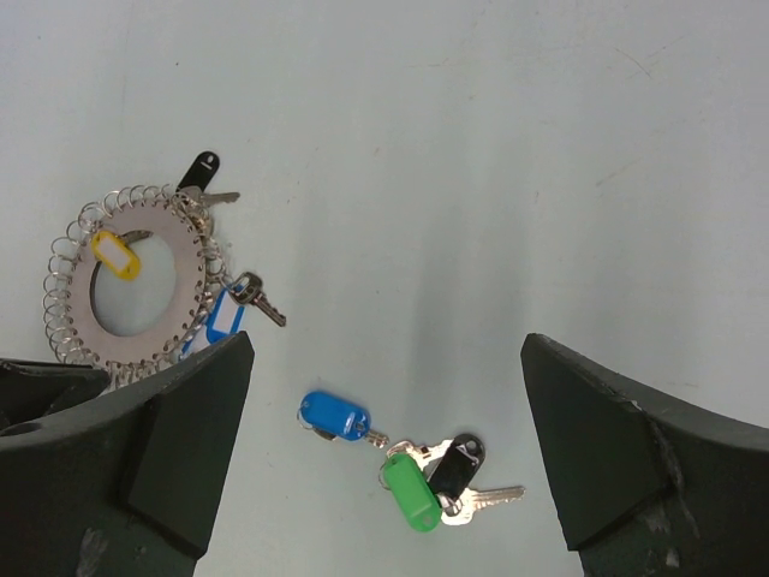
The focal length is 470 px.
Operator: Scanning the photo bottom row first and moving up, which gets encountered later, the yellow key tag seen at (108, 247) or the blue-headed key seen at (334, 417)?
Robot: The yellow key tag
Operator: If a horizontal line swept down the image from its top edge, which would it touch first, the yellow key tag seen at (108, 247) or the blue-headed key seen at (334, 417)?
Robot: The yellow key tag
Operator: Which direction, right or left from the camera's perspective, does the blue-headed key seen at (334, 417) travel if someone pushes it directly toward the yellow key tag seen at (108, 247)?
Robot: Left
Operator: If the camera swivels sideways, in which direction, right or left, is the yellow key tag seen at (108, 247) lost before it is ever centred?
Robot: Right
